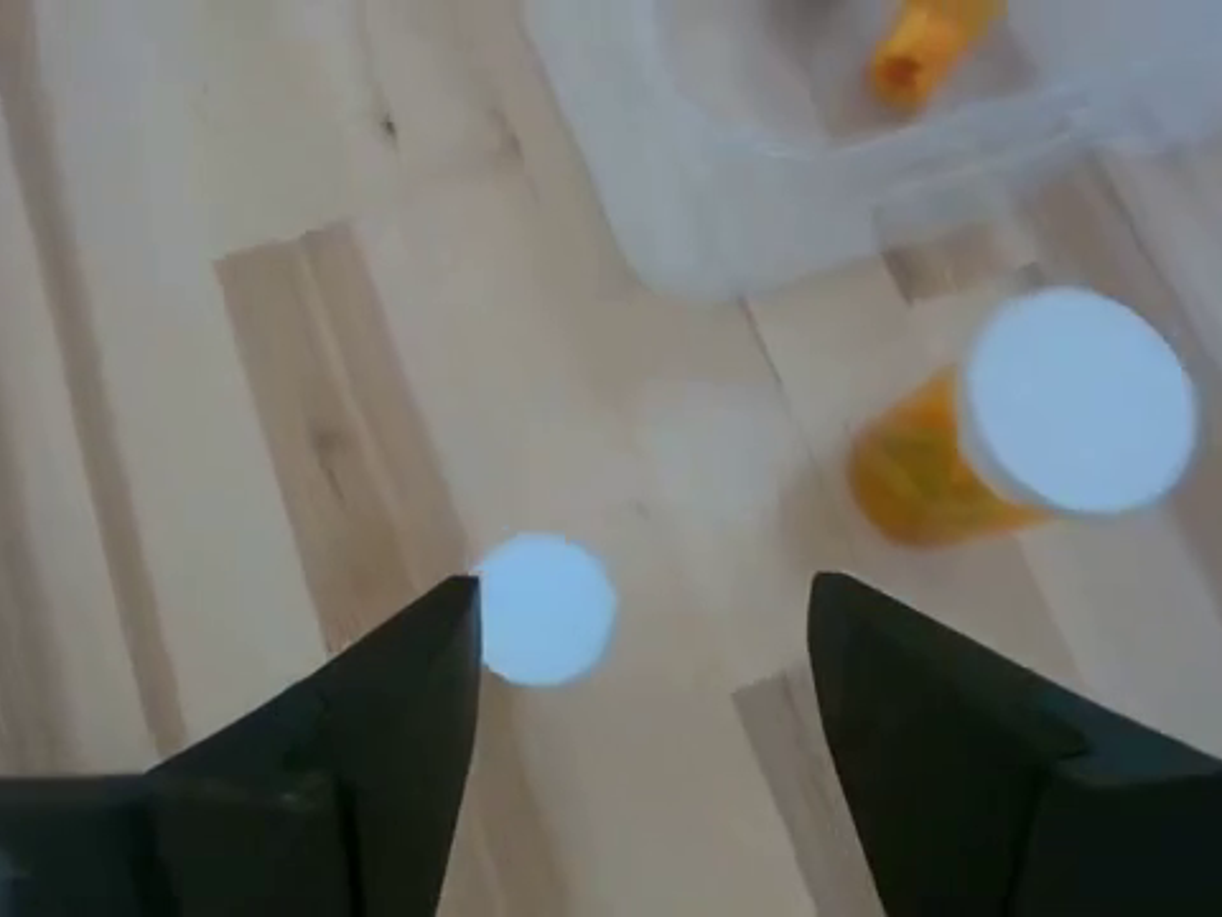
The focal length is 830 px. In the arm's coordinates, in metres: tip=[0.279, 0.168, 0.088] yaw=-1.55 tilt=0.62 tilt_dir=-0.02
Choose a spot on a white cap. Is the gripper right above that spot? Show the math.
White cap: at (1078, 393)
Spot straight below the gripper: (610, 622)
Gap right in the image ~ 0.090 m
Gap up in the image ~ 0.043 m
Image right, in the arm's axes = (cos(yaw), sin(yaw)) = (cos(-1.55), sin(-1.55)) = (0.021, -1.000)
Image up, in the arm's axes = (-sin(yaw), cos(yaw)) = (1.000, 0.021)
Move = gap right * image right + gap up * image up = 0.090 * (0.021, -1.000) + 0.043 * (1.000, 0.021) = (0.045, -0.089) m
Target = tip + move = (0.279, 0.168) + (0.045, -0.089) = (0.324, 0.079) m
Distance to move = sqrt(0.045**2 + (-0.089)**2) = 0.100 m
Lined up (within 0.02 m)? 0.100 >= 0.02, so no
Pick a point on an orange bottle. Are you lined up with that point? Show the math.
Orange bottle: at (910, 52)
Spot straight below the gripper: (610, 622)
Gap right in the image ~ 0.092 m
Gap up in the image ~ 0.161 m
Image right, in the arm's axes = (cos(yaw), sin(yaw)) = (cos(-1.55), sin(-1.55)) = (0.021, -1.000)
Image up, in the arm's axes = (-sin(yaw), cos(yaw)) = (1.000, 0.021)
Move = gap right * image right + gap up * image up = 0.092 * (0.021, -1.000) + 0.161 * (1.000, 0.021) = (0.163, -0.089) m
Target = tip + move = (0.279, 0.168) + (0.163, -0.089) = (0.442, 0.079) m
Distance to move = sqrt(0.163**2 + (-0.089)**2) = 0.186 m
Lined up (within 0.02 m)? 0.186 >= 0.02, so no
